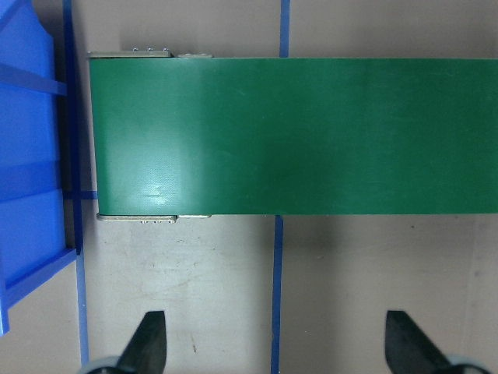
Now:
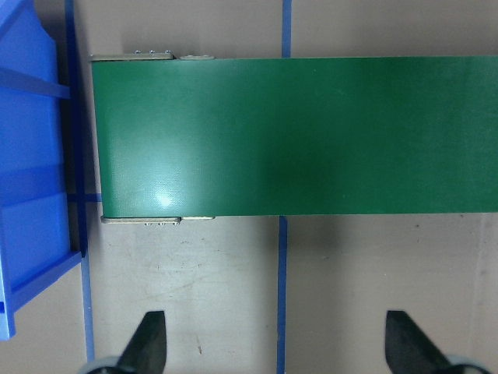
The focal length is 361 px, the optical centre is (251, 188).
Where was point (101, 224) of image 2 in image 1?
[97, 221]
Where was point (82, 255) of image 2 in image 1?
[77, 253]
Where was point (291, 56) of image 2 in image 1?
[288, 56]
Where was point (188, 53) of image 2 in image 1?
[186, 51]
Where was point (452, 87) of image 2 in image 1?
[448, 89]
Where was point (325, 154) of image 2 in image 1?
[321, 154]
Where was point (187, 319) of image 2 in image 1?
[182, 318]
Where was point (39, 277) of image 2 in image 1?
[33, 274]
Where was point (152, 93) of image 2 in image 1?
[149, 91]
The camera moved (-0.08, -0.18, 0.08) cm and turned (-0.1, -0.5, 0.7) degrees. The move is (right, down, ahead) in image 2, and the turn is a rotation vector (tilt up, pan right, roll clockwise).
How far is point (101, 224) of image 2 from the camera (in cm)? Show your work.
In image 1: (97, 221)
Lens distortion: small
Without the rotation = (97, 221) rotated by (0.1, 0.5, -0.7) degrees = (101, 222)
Shift in y = 222 − 224 = -2 px, too small to triangulate
Estimated depth ≈ 43.1 cm
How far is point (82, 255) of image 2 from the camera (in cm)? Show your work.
In image 1: (77, 253)
Lens distortion: small
Without the rotation = (77, 253) rotated by (0.1, 0.5, -0.7) degrees = (82, 254)
Shift in y = 254 − 255 = -1 px, too small to triangulate
Estimated depth ≈ 43.6 cm
